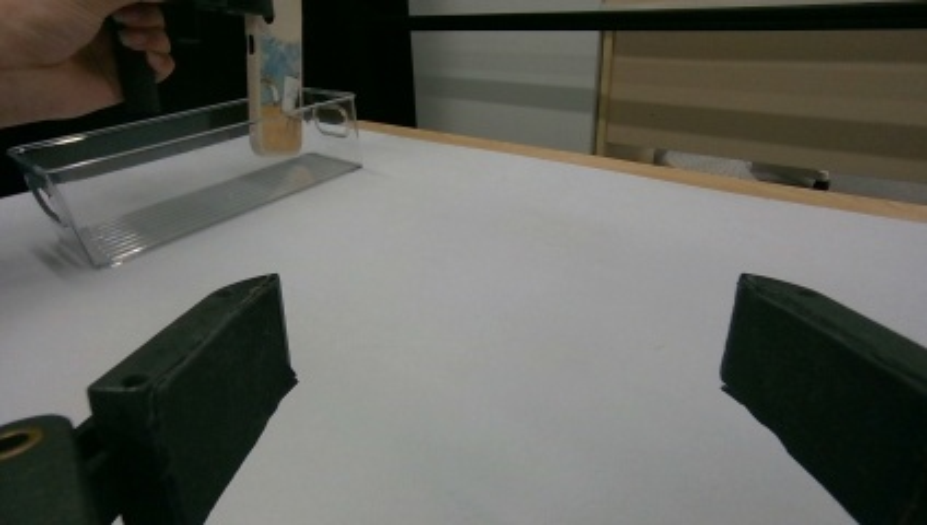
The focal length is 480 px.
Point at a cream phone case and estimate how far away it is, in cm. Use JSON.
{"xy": [274, 38], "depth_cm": 43.8}
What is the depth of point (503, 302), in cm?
27.3
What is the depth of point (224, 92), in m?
1.18
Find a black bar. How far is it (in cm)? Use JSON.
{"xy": [503, 22], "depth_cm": 121.6}
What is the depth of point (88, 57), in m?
0.34
